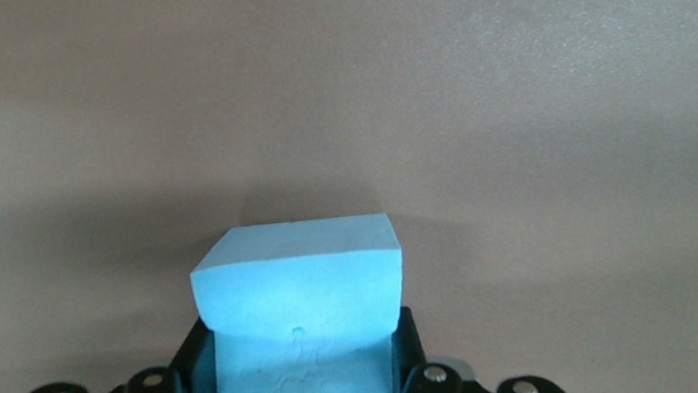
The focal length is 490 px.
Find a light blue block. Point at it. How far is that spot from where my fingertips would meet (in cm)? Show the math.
Where the fingertips would meet: pixel (306, 330), depth ~ 16.4 cm
Light blue block: pixel (298, 298), depth ~ 13.4 cm
Ahead = object depth - fingertip depth = 13.4 - 16.4 = -3.0 cm
Right of the fingertips ~ 0.0 cm
Down from the fingertips ~ -2.0 cm
Total distance = sqrt(ahead**2 + right**2 + down**2) = sqrt((-3.0)**2 + 0.0**2 + (-2.0)**2) = 3.6 cm
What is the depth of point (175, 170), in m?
0.198
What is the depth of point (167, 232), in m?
0.199
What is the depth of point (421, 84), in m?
0.191
